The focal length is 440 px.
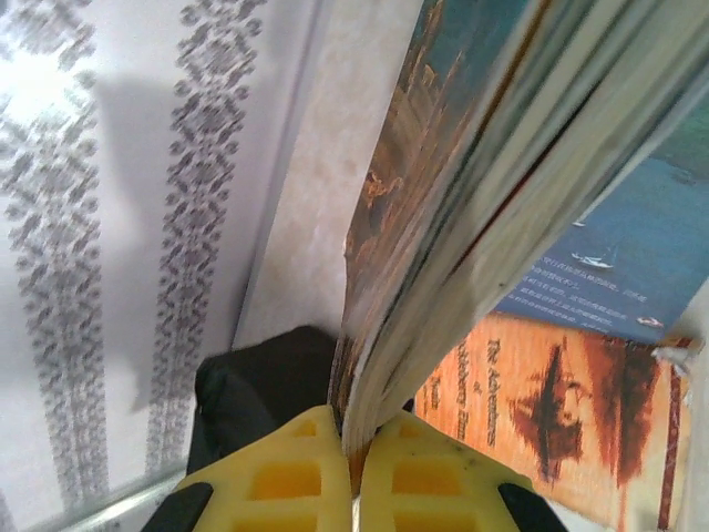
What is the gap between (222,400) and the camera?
445 mm

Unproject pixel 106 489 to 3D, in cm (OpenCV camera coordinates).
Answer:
(-45.5, 40.1, 79.1)

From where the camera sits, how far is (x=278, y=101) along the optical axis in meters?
0.442

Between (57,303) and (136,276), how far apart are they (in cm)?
8.1

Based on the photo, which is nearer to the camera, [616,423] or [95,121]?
[616,423]

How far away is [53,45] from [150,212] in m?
0.172

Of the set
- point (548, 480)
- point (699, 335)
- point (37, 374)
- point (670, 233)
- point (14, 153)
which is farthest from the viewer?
point (37, 374)

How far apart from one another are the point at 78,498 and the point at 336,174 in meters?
0.760

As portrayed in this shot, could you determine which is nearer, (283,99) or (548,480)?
(548,480)

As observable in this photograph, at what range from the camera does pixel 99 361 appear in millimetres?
553

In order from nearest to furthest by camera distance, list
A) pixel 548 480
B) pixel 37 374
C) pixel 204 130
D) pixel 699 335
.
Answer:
pixel 699 335 < pixel 548 480 < pixel 204 130 < pixel 37 374

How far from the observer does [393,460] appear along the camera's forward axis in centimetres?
6.7

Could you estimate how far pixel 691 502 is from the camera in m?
0.209

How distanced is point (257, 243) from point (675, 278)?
1.517 feet

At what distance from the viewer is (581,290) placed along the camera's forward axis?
209 millimetres

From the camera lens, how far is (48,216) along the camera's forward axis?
1.272ft

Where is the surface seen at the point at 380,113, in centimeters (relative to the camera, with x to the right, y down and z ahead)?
(2.0, -12.4, 34.4)

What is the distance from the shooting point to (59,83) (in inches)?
12.78

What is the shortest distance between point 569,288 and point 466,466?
0.560 feet

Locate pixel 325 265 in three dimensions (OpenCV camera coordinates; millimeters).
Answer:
(-30, -5, 441)

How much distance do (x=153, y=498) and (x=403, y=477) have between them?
0.960m

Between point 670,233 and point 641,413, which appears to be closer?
point 670,233

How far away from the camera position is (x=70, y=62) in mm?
320
